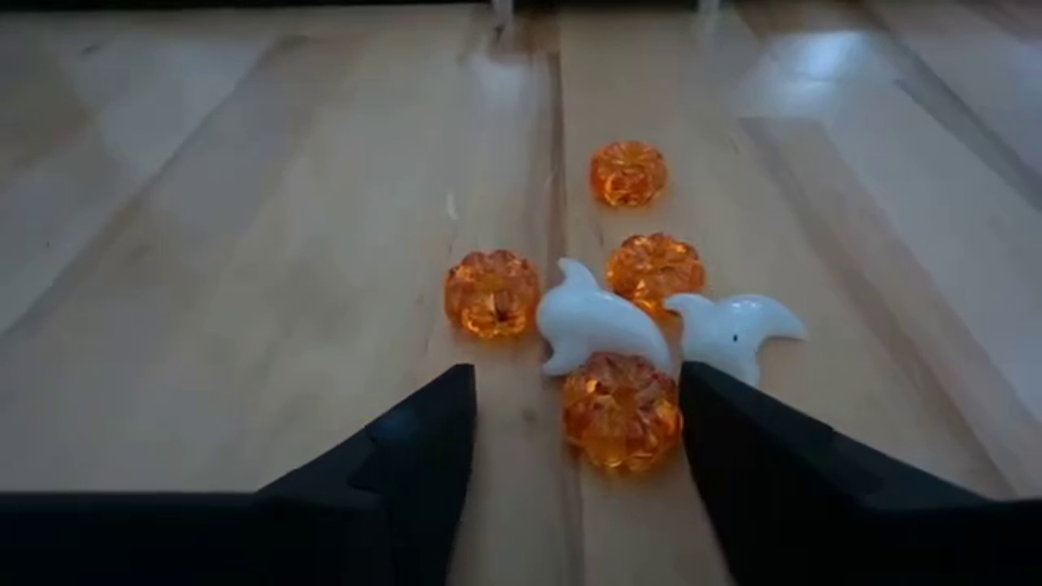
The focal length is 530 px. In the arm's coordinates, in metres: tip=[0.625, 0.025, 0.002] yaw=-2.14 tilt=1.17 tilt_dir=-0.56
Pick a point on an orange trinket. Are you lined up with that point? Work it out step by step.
Orange trinket: at (619, 409)
Going straight down, the gripper lands at: (577, 386)
Gap right in the picture ~ 0.007 m
Gap up in the picture ~ -0.009 m
Picture right, in the arm's axes = (cos(yaw), sin(yaw)) = (cos(-2.14), sin(-2.14)) = (-0.539, -0.842)
Picture up, in the arm's axes = (-sin(yaw), cos(yaw)) = (0.842, -0.539)
Move = gap right * picture right + gap up * picture up = 0.007 * (-0.539, -0.842) + (-0.009) * (0.842, -0.539) = (-0.011, -0.001) m
Goal = tip + move = (0.625, 0.025) + (-0.011, -0.001) = (0.614, 0.024) m
Distance to move = sqrt((-0.011)**2 + (-0.001)**2) = 0.011 m
Lined up (within 0.02 m)? 0.011 < 0.02, so yes
